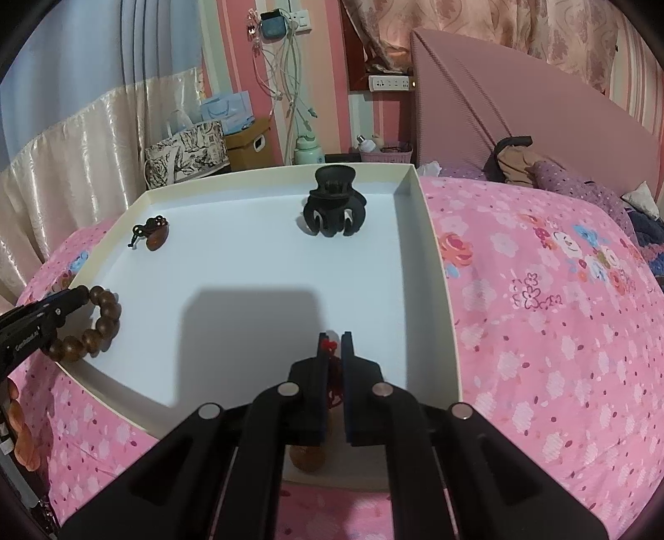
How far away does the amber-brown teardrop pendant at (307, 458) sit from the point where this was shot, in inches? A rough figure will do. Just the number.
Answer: 4
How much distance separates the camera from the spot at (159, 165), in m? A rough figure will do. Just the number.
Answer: 0.56
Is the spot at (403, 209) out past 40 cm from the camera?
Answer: No
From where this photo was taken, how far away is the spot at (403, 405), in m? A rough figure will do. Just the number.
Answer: 0.06
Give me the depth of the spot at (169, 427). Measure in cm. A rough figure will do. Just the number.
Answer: 11
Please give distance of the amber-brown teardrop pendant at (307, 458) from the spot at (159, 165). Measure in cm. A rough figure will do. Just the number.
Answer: 76
